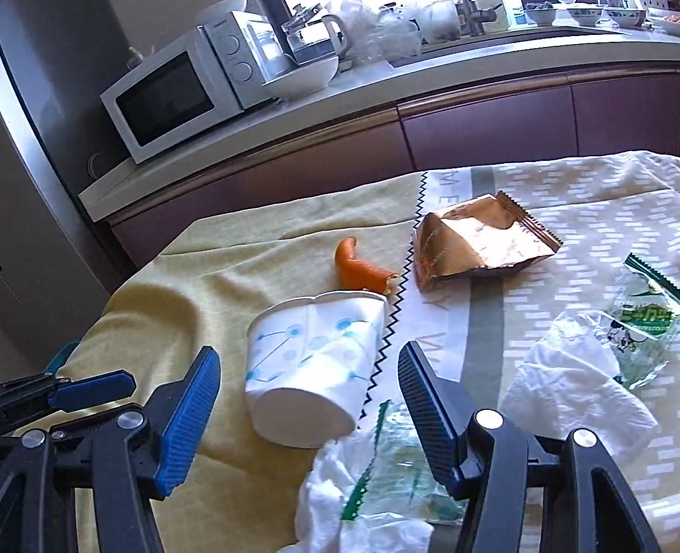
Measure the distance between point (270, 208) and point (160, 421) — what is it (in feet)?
1.306

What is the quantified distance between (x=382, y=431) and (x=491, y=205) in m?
0.187

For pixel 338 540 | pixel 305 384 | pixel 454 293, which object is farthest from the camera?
pixel 454 293

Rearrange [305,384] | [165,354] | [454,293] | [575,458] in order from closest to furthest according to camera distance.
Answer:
1. [575,458]
2. [305,384]
3. [454,293]
4. [165,354]

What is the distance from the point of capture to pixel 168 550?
135 millimetres

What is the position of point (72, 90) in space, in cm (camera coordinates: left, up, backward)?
(74.1, 52.4, -66.9)

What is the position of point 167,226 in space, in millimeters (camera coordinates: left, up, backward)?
(393, 112, -728)

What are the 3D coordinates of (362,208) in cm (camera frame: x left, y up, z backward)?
(-2.3, 6.8, -35.2)

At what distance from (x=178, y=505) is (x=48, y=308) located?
107.6cm

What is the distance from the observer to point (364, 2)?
87.6 cm

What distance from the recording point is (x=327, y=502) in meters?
0.122

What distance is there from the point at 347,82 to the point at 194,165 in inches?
13.74

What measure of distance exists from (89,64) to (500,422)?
124.2 cm

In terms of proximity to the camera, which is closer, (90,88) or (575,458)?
(575,458)

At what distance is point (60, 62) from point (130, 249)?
0.621 m

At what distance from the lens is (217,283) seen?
1.088 ft

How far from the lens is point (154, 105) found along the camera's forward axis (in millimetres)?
743

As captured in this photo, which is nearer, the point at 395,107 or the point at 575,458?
the point at 575,458

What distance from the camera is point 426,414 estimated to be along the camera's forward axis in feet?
0.306

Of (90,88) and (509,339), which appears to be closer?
(509,339)

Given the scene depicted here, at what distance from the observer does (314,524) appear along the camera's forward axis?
11.6 centimetres

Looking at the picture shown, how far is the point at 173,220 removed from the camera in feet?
2.352

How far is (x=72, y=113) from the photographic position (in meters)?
0.675
